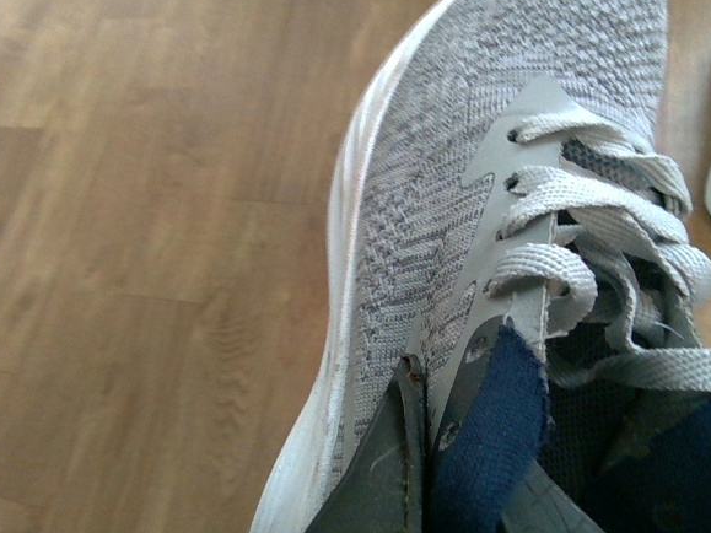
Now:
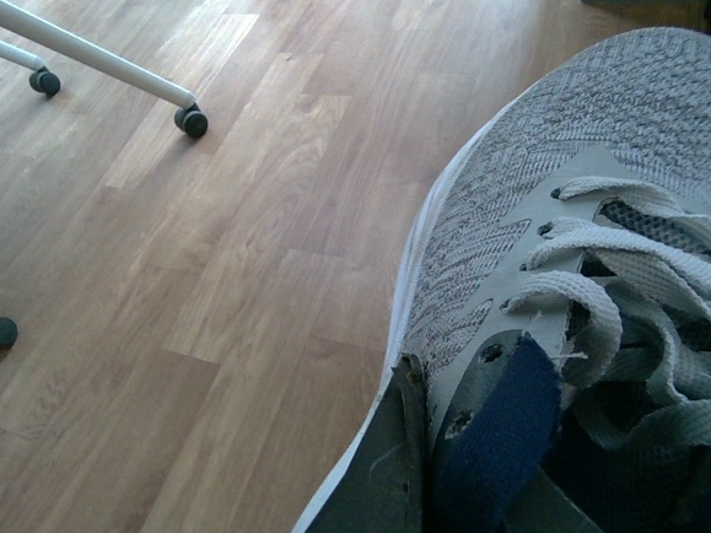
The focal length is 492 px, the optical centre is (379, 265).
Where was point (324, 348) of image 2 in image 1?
[208, 308]
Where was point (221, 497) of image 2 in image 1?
[106, 491]
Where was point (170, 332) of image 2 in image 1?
[28, 303]
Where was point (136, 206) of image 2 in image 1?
out of view
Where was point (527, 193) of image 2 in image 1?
moved
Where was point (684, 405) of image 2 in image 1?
on the gripper
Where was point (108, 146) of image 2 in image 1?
out of view
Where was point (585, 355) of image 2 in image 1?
on the gripper
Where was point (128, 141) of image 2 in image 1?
out of view
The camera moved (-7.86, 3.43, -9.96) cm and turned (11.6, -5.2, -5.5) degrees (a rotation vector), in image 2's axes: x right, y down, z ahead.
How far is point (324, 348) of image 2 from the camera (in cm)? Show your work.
In image 1: (208, 308)
Lens distortion: small
Corrected for the turn = (208, 308) rotated by (-11.6, 5.2, 5.5) degrees = (244, 394)
Disparity in x = 244 - 324 = -80 px
Pixels from centre = 244 - 379 = -135 px
Depth = (focal length * move right - pixels from centre * move ahead) / disparity = (492 * (-7.86) - (-135) * (-9.96)) / (-80) = (-3867.12 - 1344.6) / (-80) = -5211.72 / (-80) = 65.1 cm
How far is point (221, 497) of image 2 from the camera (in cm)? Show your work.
In image 1: (106, 491)
Lens distortion: small
Corrected for the turn = (106, 491) rotated by (-11.6, 5.2, 5.5) degrees = (108, 581)
Disparity in x = 108 - 221 = -113 px
Pixels from centre = 108 - 379 = -271 px
Depth = (focal length * move right - pixels from centre * move ahead) / disparity = (492 * (-7.86) - (-271) * (-9.96)) / (-113) = (-3867.12 - 2699.16) / (-113) = -6566.28 / (-113) = 58.1 cm
